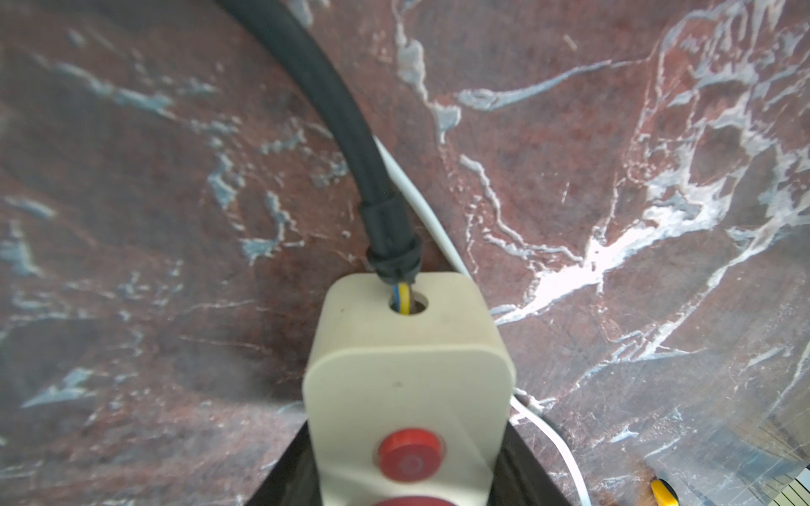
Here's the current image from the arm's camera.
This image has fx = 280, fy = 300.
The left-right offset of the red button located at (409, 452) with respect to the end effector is 1 mm right.
